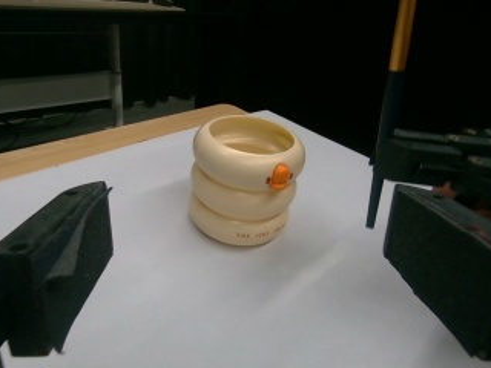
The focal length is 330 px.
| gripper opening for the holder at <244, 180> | 9.3 centimetres. |
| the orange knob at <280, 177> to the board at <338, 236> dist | 13.1 centimetres. |
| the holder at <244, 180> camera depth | 26.6 centimetres. |
